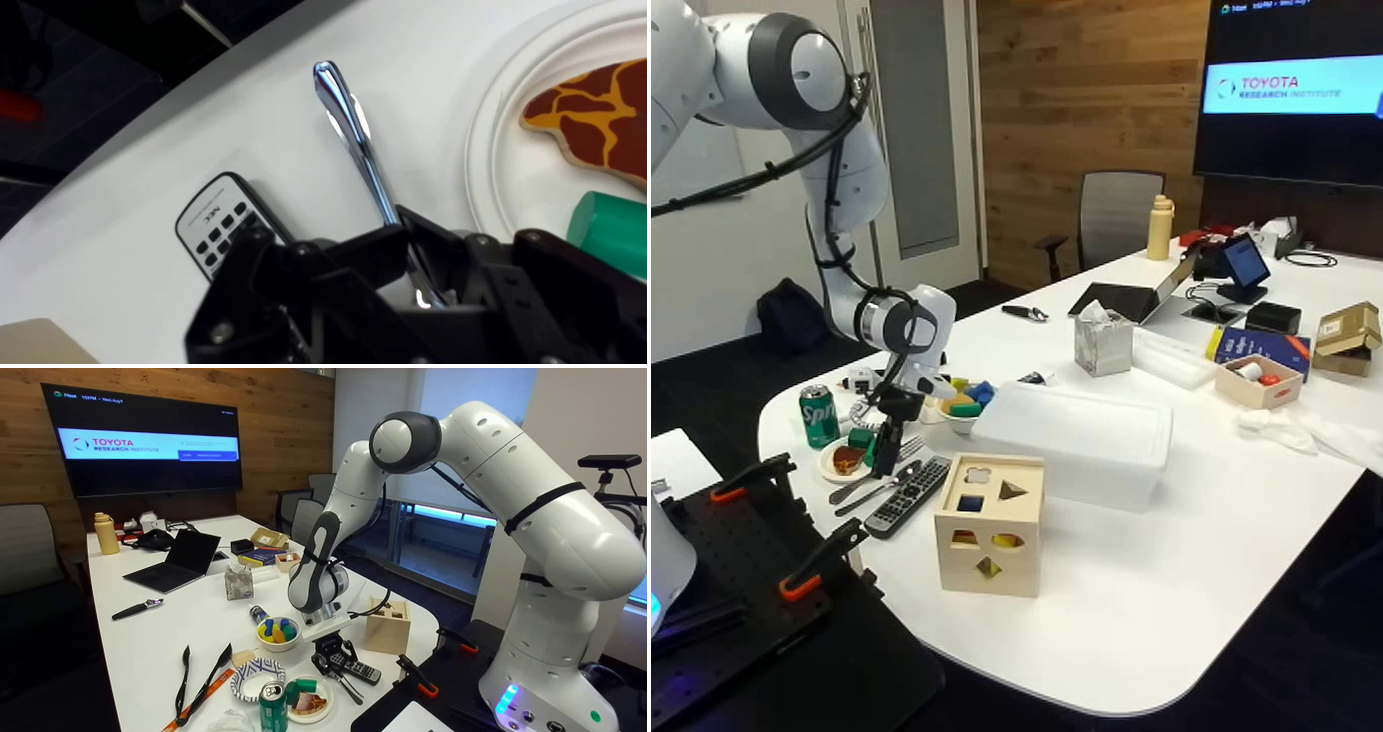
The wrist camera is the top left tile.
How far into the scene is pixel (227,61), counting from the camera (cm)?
Approximately 24.2 cm.

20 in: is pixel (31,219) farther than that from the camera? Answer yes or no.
no

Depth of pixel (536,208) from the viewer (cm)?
The depth is 17.5 cm.

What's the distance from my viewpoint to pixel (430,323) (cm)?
Maybe 8.7 cm.

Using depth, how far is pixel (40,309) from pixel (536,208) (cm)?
I get 32.2 cm.

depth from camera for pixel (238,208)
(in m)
That's 0.200 m.

